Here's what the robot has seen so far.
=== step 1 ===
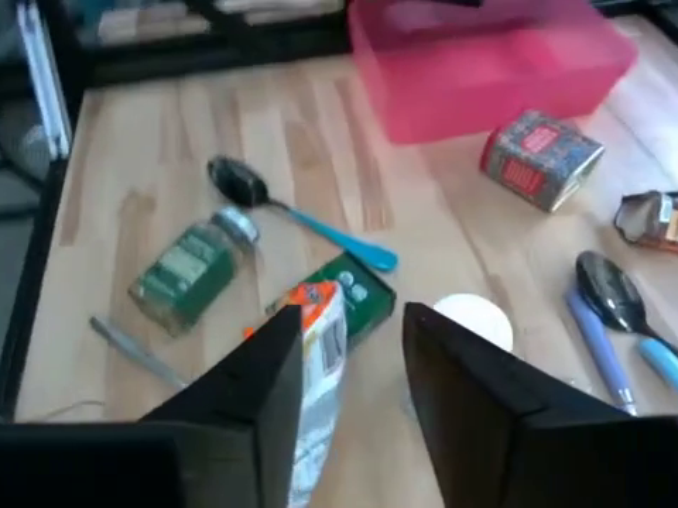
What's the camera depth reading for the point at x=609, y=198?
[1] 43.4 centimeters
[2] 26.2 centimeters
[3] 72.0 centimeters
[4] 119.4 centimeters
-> 1
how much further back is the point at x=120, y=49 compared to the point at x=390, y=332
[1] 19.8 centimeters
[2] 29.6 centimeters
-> 1
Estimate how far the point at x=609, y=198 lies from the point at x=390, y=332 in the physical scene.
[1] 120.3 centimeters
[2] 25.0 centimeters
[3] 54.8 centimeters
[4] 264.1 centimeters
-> 2
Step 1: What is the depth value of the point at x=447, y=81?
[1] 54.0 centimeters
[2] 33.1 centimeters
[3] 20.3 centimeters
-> 1
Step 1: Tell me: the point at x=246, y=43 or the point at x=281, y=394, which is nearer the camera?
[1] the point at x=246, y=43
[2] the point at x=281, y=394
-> 2
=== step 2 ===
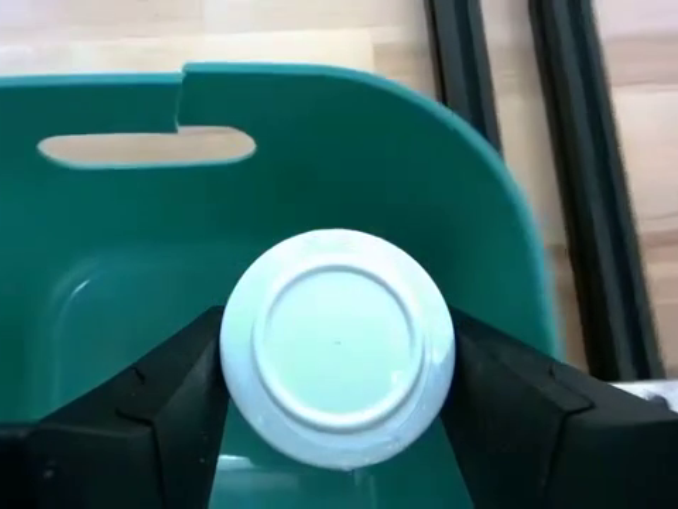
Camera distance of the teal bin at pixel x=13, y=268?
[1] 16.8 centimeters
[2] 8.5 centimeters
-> 1
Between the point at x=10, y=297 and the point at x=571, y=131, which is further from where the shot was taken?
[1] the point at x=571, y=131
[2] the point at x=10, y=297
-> 1
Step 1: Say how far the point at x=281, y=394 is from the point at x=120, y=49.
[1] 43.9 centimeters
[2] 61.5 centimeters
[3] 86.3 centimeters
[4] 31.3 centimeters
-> 2
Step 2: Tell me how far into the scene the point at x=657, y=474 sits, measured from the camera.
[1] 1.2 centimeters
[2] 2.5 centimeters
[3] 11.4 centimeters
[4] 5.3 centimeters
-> 4
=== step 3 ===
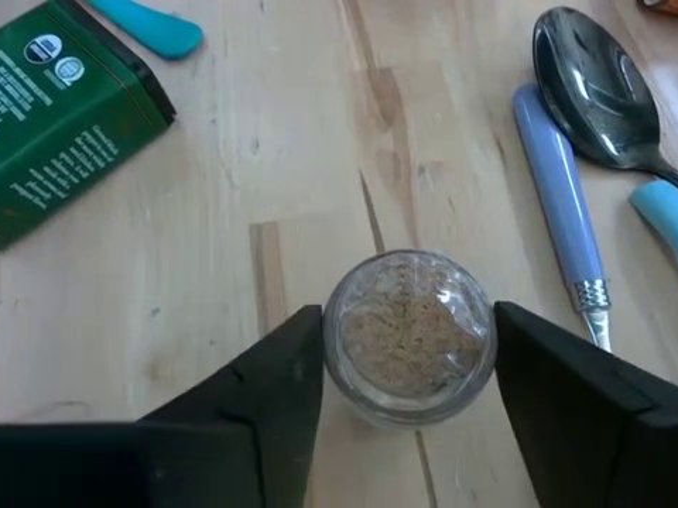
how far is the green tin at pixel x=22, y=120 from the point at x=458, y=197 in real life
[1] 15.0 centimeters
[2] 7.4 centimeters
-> 1
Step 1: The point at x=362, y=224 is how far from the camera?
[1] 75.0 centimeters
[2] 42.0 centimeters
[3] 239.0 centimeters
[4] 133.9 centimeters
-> 2
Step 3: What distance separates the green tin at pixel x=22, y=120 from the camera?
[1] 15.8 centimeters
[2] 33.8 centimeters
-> 1
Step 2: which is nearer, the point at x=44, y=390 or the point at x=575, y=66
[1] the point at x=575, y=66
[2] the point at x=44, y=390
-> 2
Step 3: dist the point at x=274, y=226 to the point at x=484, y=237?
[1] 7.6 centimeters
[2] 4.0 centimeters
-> 1
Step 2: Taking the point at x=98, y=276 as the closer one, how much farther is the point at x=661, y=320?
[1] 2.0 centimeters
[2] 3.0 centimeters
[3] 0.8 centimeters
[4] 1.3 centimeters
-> 2
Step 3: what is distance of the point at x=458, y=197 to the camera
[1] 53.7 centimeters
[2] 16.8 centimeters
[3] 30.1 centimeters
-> 2
